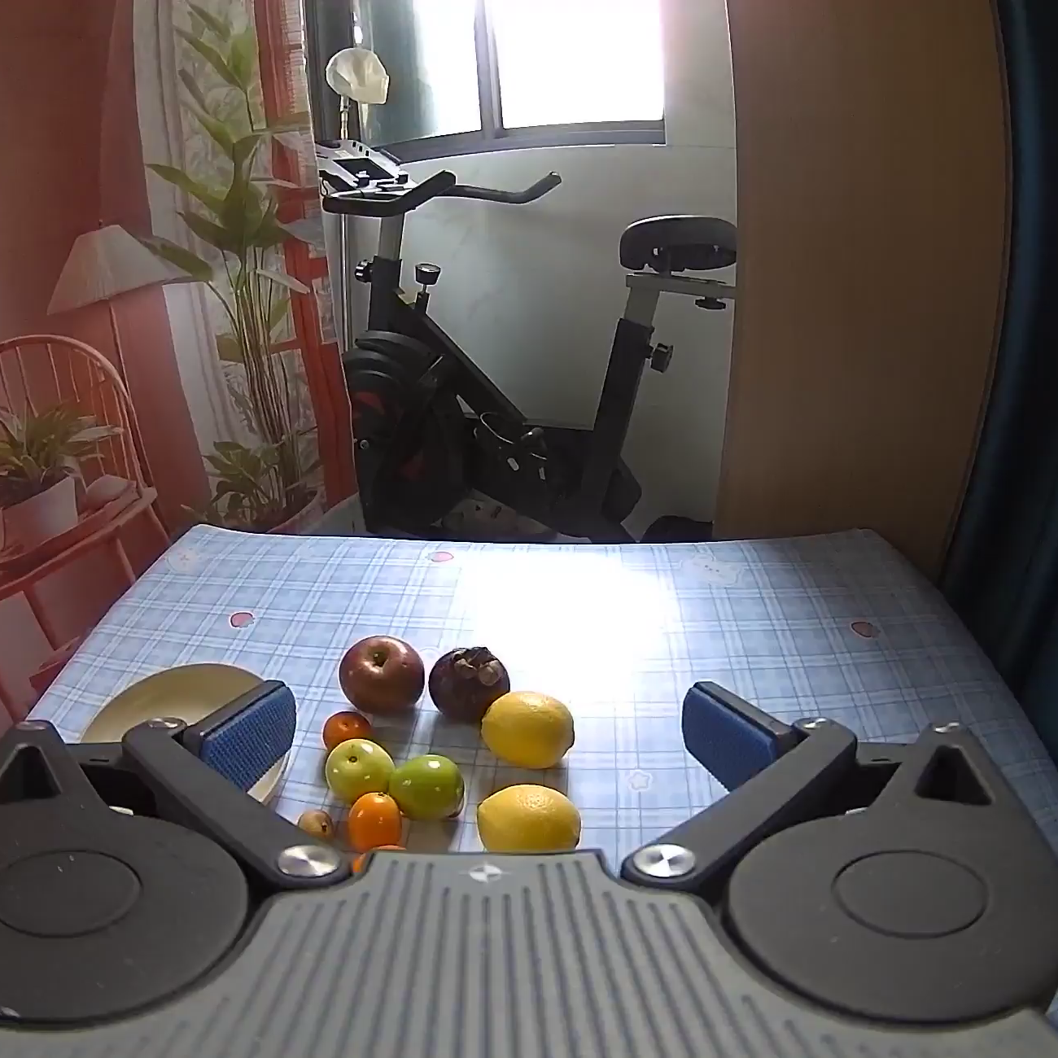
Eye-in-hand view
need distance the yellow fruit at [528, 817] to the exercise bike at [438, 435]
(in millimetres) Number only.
1140
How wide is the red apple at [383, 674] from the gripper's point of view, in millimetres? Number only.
66
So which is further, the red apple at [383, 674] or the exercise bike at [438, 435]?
exercise bike
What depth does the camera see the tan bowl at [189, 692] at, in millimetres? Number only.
477
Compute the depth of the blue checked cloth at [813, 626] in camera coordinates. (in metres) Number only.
0.506
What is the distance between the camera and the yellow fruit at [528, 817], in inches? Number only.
12.8
